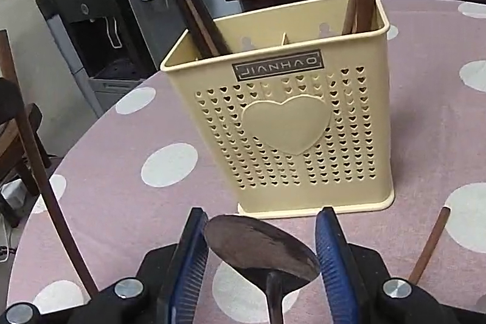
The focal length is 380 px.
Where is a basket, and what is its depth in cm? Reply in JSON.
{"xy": [290, 116], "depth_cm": 23.9}
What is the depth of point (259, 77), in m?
0.224
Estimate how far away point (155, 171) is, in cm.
40.6
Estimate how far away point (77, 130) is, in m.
1.162
